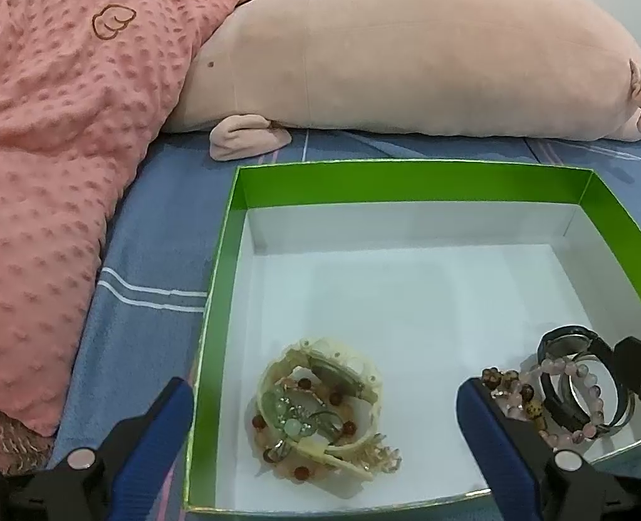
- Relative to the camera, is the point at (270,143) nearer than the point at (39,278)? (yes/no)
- No.
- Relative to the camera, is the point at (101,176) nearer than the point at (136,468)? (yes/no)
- No.
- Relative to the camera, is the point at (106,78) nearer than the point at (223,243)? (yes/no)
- No.
